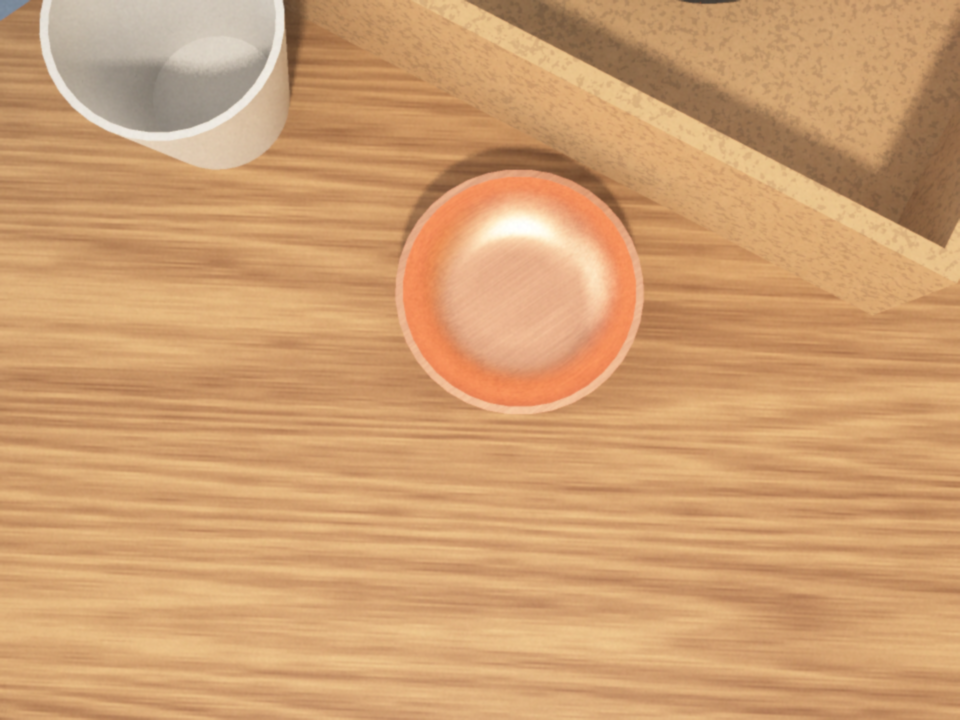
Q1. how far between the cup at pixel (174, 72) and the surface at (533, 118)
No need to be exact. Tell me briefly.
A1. Estimated: 16 centimetres.

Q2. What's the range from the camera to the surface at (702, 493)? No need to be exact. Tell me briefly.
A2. Close to 41 centimetres.

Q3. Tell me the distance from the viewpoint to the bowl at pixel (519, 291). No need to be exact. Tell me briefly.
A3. The depth is 42 centimetres.

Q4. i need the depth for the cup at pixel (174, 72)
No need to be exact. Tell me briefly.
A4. 43 centimetres.

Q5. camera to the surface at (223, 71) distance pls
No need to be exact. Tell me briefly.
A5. The depth is 43 centimetres.

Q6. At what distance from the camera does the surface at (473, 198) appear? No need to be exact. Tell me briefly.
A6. That's 40 centimetres.

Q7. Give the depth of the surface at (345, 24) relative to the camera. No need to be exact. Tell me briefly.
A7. The camera is 41 centimetres from the surface at (345, 24).

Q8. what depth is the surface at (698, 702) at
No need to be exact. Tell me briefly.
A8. Looks like 40 centimetres.

